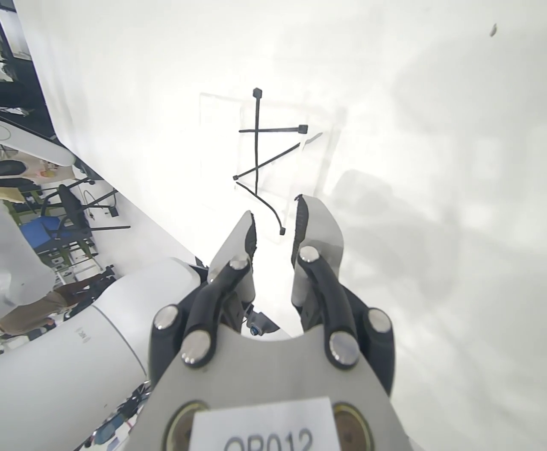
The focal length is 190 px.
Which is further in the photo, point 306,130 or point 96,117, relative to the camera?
point 96,117

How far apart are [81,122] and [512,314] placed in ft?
2.224

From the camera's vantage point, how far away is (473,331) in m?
0.124

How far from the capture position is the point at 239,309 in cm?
7.9

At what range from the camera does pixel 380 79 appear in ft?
0.363

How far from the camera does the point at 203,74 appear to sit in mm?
184

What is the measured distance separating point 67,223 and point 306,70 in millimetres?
3263

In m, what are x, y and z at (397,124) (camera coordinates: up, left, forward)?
(0.052, -0.066, 0.113)

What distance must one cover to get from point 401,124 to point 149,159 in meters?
0.341

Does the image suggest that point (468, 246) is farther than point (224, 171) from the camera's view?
No

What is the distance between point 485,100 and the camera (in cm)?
9.1

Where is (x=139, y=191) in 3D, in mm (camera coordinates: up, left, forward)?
(38, 274, 354)

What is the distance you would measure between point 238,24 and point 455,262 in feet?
0.751

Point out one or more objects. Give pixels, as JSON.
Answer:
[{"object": "zip ties", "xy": [256, 141]}, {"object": "faint clear sheet", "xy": [324, 141]}]

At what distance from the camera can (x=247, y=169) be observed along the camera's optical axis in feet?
0.617

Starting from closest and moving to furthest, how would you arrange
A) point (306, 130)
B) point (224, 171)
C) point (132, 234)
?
1. point (306, 130)
2. point (224, 171)
3. point (132, 234)

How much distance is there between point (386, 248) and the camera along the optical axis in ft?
0.457

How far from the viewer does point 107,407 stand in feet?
1.190
